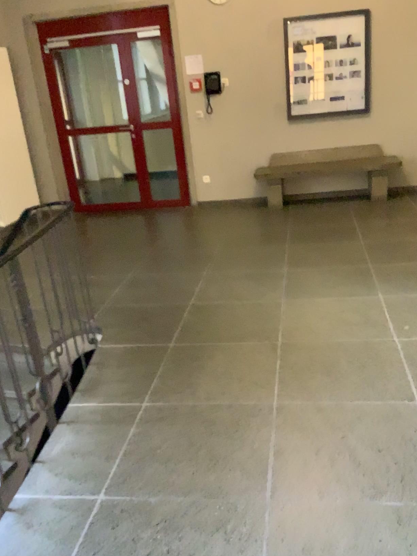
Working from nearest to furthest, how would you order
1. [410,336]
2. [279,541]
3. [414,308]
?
[279,541], [410,336], [414,308]

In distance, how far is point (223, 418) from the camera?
267 cm

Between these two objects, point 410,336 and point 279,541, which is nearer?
point 279,541

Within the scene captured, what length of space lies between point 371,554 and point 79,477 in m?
1.23

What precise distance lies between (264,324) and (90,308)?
1.14 meters

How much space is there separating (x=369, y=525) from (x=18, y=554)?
50.4 inches

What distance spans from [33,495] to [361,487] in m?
1.34

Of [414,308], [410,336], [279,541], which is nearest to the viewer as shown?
[279,541]

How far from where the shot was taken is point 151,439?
257 centimetres

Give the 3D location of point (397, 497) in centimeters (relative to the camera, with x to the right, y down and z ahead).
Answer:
(71, 83, 205)

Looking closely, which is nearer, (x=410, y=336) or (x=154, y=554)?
(x=154, y=554)

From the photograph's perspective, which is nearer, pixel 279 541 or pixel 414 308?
pixel 279 541

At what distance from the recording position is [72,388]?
3.04 metres

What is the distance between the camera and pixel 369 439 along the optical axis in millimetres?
2397

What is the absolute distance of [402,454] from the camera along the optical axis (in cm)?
228

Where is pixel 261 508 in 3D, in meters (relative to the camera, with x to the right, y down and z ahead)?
(0.20, 0.88, 2.08)

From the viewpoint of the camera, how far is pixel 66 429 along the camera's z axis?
272 centimetres

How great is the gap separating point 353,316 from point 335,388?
2.93ft

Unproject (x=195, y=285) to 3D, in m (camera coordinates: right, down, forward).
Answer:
(-0.11, 0.06, 4.48)

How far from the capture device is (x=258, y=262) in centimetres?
483

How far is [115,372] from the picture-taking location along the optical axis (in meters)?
3.23

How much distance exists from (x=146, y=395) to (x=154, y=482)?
709 mm

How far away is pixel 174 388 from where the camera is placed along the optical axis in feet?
9.83
